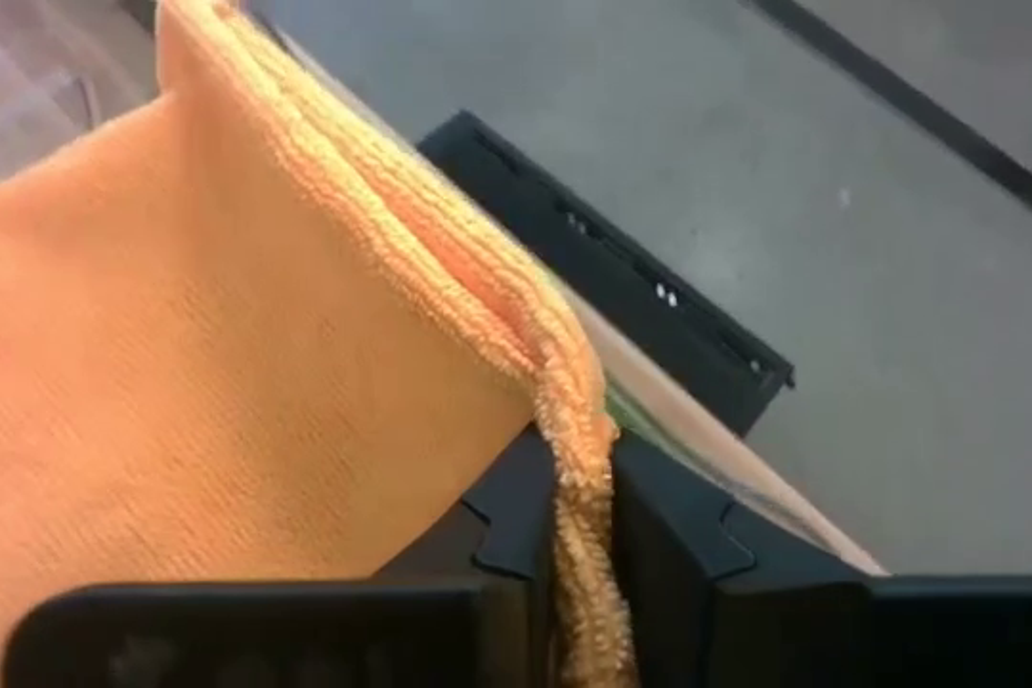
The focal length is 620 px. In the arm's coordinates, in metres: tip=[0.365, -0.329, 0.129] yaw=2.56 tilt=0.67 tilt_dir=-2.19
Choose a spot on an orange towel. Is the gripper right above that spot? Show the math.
Orange towel: at (253, 343)
Where the gripper would land: (592, 447)
Gap right in the image: about -0.077 m
Gap up in the image: about 0.030 m
Image right, in the arm's axes = (cos(yaw), sin(yaw)) = (cos(2.56), sin(2.56)) = (-0.836, 0.549)
Image up, in the arm's axes = (-sin(yaw), cos(yaw)) = (-0.549, -0.836)
Move = gap right * image right + gap up * image up = -0.077 * (-0.836, 0.549) + 0.030 * (-0.549, -0.836) = (0.048, -0.067) m
Target = tip + move = (0.365, -0.329) + (0.048, -0.067) = (0.413, -0.396) m
Length of the move = sqrt(0.048^2 + (-0.067)^2) = 0.082 m
Lined up (within 0.02 m)? 0.082 >= 0.02, so no
